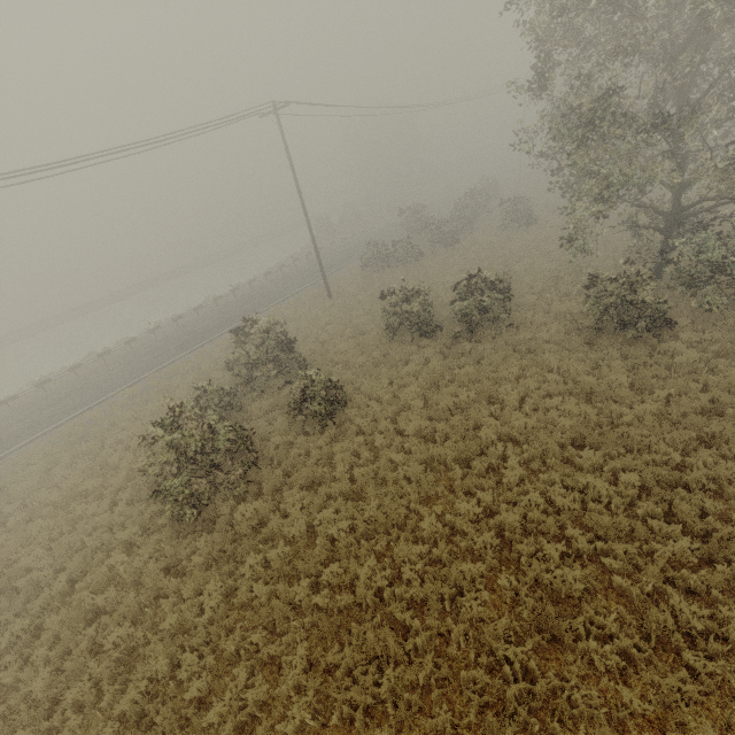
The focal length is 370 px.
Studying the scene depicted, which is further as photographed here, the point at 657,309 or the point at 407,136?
the point at 407,136

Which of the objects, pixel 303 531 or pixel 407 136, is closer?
pixel 303 531

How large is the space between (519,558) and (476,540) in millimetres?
988

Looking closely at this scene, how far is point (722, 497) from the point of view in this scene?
8.18 m

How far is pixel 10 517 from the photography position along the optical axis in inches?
555

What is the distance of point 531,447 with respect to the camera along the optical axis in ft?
34.4

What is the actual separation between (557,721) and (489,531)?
3.29 metres

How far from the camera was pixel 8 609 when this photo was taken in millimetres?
9711

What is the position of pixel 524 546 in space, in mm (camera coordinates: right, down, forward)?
(3393, 3865, 7953)

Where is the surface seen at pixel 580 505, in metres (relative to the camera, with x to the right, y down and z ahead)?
(5.06, 3.29, 8.73)

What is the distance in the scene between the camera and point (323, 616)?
295 inches

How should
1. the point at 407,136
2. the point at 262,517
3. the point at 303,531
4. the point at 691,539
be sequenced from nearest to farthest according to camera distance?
1. the point at 691,539
2. the point at 303,531
3. the point at 262,517
4. the point at 407,136

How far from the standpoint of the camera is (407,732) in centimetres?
586

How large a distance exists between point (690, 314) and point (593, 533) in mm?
10840

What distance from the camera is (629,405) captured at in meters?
11.0

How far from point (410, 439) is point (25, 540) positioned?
13590 mm

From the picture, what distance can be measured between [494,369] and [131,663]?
44.6ft

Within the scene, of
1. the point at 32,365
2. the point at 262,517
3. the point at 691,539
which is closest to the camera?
the point at 691,539

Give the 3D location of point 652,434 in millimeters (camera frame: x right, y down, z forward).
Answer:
(7656, 1802, 9859)

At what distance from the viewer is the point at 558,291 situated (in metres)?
18.9

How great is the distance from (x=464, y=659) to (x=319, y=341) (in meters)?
16.1

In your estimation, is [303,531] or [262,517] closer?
[303,531]
